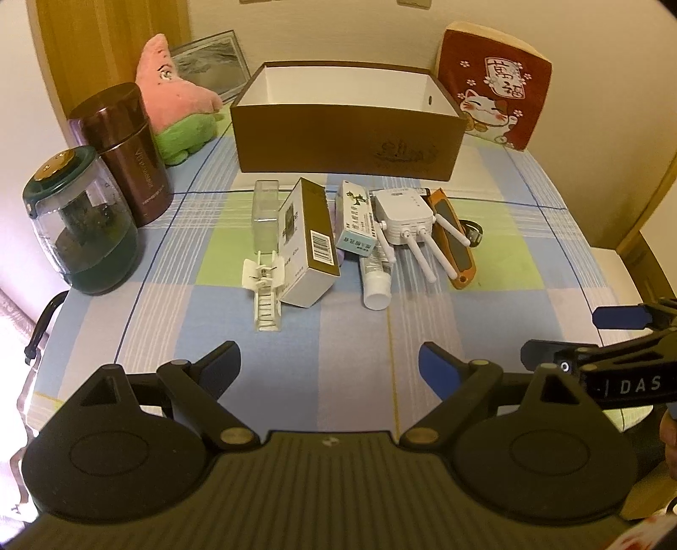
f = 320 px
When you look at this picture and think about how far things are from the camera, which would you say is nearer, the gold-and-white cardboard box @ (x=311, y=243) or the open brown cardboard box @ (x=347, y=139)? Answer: The gold-and-white cardboard box, by the look of it.
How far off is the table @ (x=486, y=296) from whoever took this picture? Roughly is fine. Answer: Close to 34cm.
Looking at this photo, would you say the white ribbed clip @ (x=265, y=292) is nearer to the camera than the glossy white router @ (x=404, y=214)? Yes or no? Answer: yes
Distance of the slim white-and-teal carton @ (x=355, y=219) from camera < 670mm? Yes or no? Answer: yes
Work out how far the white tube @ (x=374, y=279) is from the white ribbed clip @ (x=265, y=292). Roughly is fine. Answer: Around 11cm, point to point.
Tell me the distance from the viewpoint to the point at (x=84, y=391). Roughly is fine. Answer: Estimated at 7cm.
